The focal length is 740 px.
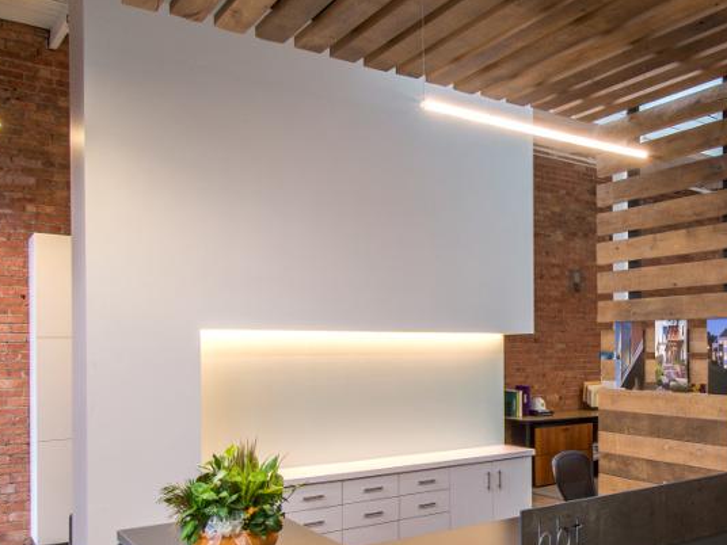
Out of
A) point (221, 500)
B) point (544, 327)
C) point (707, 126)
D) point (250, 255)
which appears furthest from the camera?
point (544, 327)

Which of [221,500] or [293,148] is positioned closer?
[221,500]

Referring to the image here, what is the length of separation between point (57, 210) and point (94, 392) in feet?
9.82

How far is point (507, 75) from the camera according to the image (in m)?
4.61

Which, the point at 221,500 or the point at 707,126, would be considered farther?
the point at 707,126

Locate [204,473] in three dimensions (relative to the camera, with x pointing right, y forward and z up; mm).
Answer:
(-554, 2829, -744)

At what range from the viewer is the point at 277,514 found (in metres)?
2.78

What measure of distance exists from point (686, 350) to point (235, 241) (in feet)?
9.60

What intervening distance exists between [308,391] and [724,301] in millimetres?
3093

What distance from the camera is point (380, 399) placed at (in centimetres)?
603

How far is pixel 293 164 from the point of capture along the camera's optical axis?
5.31m

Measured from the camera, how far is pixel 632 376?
180 inches

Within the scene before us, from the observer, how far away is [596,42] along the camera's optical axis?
13.2 ft

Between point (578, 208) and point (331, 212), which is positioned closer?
point (331, 212)

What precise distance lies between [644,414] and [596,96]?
2082 millimetres

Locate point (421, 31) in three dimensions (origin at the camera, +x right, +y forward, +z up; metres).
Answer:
(0.35, 4.18, 1.29)

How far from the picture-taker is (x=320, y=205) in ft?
17.7

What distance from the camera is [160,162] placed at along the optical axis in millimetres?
4845

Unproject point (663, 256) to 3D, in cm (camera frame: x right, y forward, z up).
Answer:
(189, 443, 10)

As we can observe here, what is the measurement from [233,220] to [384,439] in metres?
2.18

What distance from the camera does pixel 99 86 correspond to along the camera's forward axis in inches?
186

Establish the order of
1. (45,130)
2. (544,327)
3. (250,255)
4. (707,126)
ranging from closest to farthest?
(707,126) → (250,255) → (45,130) → (544,327)

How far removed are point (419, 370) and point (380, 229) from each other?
131 cm
